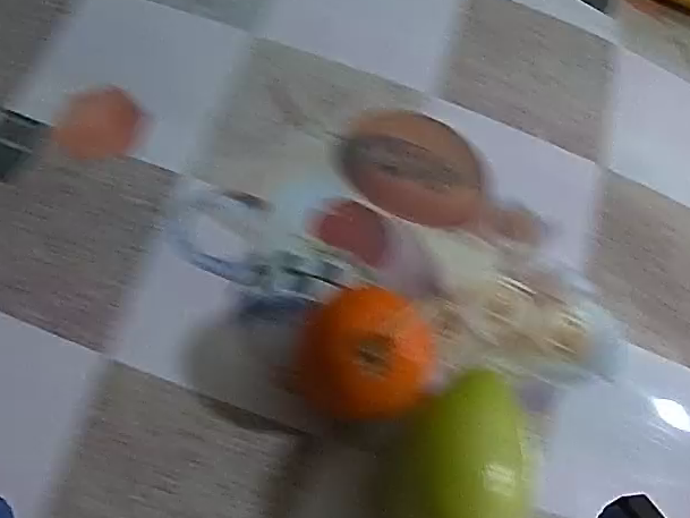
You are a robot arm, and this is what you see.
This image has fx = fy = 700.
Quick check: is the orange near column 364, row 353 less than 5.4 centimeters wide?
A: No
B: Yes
B

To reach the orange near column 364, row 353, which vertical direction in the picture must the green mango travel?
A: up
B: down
A

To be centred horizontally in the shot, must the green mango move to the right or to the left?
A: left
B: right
A

